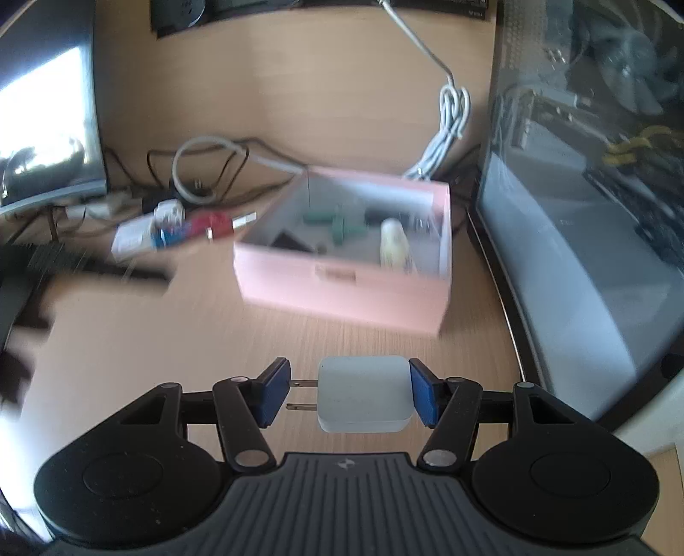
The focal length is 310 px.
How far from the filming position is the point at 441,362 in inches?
10.43

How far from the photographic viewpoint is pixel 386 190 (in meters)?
0.395

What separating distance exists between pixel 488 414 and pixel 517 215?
0.252 meters

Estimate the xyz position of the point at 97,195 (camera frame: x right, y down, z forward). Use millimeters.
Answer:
(-512, -193, 495)

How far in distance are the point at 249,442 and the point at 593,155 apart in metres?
0.233

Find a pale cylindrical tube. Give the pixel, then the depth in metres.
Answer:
(393, 241), 0.352 metres

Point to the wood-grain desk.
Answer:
(299, 107)

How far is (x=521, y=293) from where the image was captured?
0.258 meters

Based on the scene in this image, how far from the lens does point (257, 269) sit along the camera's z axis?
28.6cm

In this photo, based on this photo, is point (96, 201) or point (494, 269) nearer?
point (494, 269)

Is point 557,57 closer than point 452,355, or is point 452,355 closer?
point 557,57

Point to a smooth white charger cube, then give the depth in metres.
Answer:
(363, 393), 0.118 metres

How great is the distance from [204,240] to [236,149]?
0.520 feet

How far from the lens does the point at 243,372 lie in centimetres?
26.0

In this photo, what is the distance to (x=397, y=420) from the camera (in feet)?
0.361

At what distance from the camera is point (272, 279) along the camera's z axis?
0.289 meters

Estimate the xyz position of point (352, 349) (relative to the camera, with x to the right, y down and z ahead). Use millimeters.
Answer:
(8, 54, 278)

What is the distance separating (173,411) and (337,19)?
0.462m

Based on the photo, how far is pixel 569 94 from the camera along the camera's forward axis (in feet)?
0.516

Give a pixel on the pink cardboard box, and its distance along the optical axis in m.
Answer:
[342,291], 0.274 m

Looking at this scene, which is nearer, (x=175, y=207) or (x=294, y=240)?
(x=294, y=240)
